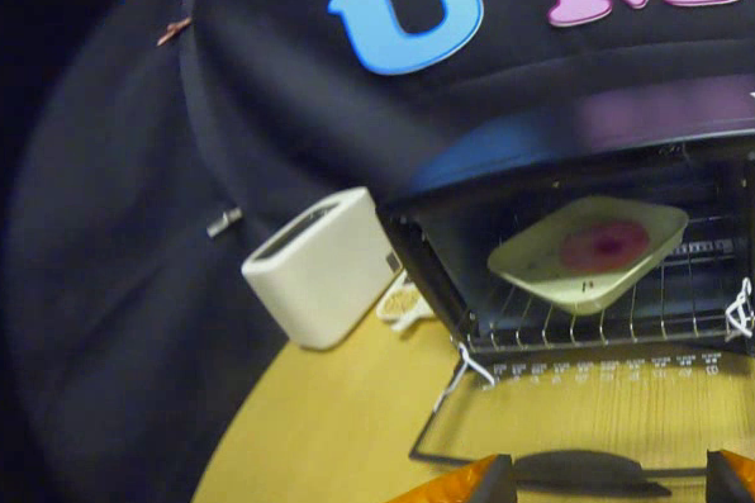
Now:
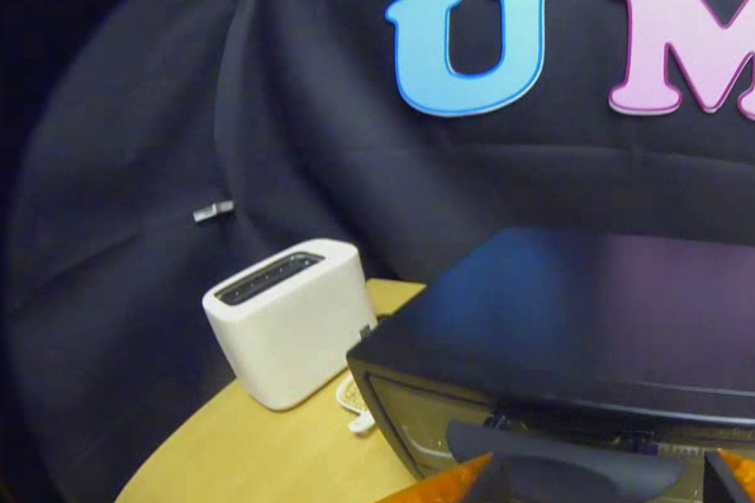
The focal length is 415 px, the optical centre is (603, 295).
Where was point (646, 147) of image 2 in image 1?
[594, 48]
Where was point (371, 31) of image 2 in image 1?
[320, 25]
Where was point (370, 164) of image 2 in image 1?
[357, 130]
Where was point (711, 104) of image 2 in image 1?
[638, 2]
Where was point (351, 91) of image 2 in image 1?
[320, 77]
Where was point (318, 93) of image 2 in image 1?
[290, 88]
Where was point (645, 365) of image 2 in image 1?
[603, 134]
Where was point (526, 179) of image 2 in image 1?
[498, 103]
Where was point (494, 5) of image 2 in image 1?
out of view
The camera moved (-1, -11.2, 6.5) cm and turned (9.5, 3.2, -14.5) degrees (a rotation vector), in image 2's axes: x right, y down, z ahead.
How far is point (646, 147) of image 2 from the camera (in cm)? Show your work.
In image 1: (594, 48)
Lens distortion: too large to triangulate
Depth ≈ 62.9 cm
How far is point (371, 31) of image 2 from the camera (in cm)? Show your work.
In image 1: (320, 25)
Lens distortion: too large to triangulate
Depth ≈ 52.2 cm
